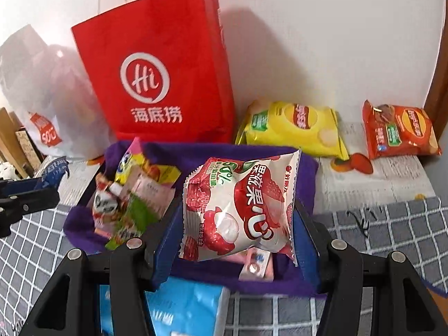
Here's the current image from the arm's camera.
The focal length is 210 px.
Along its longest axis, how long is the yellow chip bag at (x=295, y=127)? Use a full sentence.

The real-world length of the yellow chip bag at (x=295, y=127) comes to approximately 6.7 in.

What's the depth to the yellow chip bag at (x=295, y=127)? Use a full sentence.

The yellow chip bag at (x=295, y=127) has a depth from the camera of 13.6 in.

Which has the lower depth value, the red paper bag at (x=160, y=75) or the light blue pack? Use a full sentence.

Between the red paper bag at (x=160, y=75) and the light blue pack, the one closer to the camera is the light blue pack.

